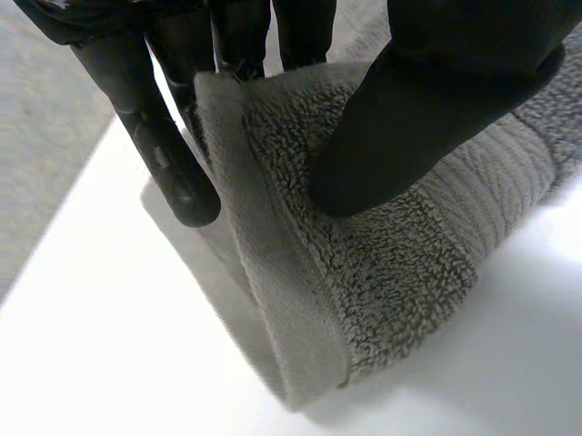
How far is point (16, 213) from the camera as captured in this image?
0.532 m

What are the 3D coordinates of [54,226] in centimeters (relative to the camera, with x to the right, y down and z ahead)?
(-35.9, 0.8, 53.4)

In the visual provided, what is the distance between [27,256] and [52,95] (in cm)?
25.0

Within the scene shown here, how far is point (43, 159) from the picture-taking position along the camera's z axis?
0.541m

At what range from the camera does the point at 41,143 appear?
536 millimetres

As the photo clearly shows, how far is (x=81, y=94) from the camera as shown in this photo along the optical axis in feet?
1.828

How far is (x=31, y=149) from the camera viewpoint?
529mm

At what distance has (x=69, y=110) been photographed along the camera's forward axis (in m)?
0.551

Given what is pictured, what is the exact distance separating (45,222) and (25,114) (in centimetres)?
16.4

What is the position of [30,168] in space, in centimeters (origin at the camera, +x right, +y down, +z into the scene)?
(-39.4, -7.9, 53.3)

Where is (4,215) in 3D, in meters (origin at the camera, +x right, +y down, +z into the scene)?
(-0.426, -0.008, 0.523)

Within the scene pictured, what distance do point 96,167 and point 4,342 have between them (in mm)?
257

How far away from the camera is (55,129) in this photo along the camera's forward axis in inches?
21.43

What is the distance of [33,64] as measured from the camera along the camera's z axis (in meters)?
0.512

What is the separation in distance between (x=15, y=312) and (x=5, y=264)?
0.117 meters

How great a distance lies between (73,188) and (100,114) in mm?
128

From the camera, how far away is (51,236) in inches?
20.38
